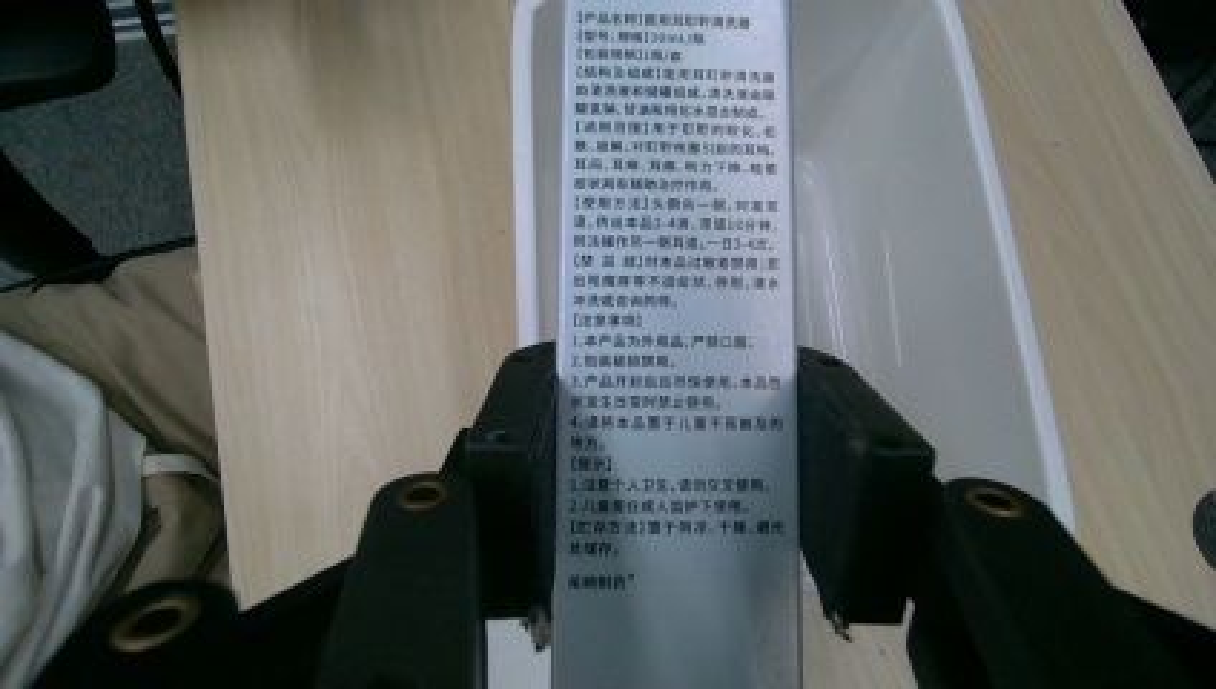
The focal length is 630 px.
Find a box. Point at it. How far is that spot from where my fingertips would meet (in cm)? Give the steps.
Where the fingertips would meet: at (656, 380), depth ≈ 11.2 cm
Box: at (675, 288), depth ≈ 9.1 cm
Ahead = object depth - fingertip depth = 9.1 - 11.2 = -2.1 cm
Right of the fingertips ≈ 0.1 cm
Down from the fingertips ≈ -1.5 cm
Distance = √(ahead² + right² + down²) = √((-2.1)² + 0.1² + (-1.5)²) = 2.6 cm
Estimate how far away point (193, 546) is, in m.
0.391
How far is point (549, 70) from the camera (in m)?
0.245
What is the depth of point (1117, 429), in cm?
34.6
